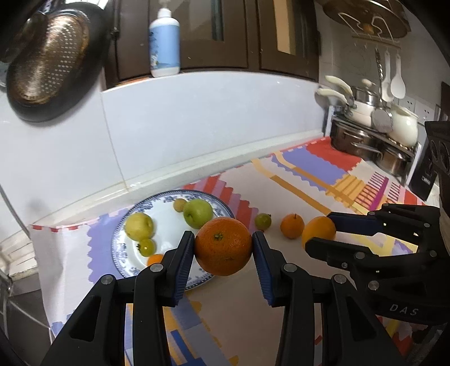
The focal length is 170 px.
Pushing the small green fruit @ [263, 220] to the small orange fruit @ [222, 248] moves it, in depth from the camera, closer
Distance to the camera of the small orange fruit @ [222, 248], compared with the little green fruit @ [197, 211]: closer.
